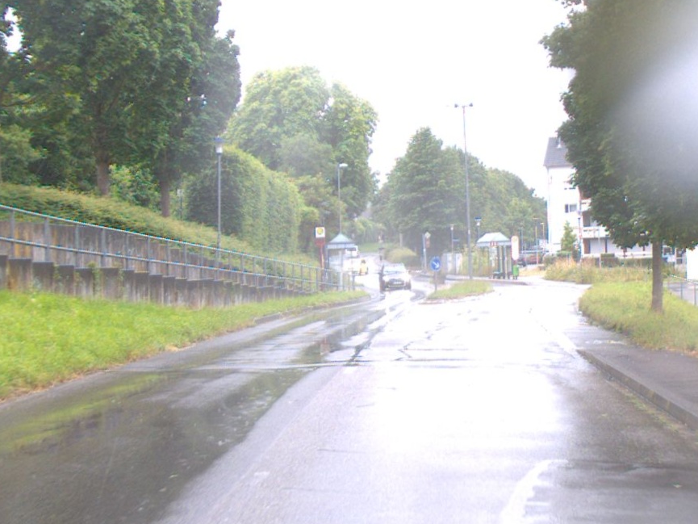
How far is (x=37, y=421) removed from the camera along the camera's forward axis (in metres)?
15.8

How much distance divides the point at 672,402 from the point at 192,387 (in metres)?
5.92

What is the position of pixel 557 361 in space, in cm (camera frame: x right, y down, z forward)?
(310, 141, 1922)

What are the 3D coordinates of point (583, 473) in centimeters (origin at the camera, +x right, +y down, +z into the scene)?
(162, 140, 897)

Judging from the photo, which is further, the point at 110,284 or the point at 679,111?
the point at 110,284

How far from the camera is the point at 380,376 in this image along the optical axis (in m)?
16.6

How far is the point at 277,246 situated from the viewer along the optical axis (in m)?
66.9

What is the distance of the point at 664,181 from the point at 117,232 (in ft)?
48.5

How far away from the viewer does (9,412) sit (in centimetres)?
1404

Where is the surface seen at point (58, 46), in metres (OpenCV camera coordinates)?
(-6.42, -4.58, 29.64)

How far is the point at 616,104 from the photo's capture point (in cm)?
2432

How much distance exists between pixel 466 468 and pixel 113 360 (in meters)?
10.9

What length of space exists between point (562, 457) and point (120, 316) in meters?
14.8

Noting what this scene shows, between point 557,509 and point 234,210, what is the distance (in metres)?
47.3

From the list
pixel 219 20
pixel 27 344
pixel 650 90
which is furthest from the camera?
pixel 219 20

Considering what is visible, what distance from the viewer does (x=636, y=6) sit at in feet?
77.1

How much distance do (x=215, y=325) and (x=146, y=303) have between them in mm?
1516

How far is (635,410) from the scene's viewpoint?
1264 cm

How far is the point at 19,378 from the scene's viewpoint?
51.8 ft

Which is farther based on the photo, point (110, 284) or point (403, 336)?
point (110, 284)

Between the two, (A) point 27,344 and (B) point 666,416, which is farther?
(A) point 27,344

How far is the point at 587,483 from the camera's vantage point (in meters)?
8.61

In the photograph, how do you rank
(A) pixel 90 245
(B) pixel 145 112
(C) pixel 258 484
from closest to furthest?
(C) pixel 258 484
(A) pixel 90 245
(B) pixel 145 112
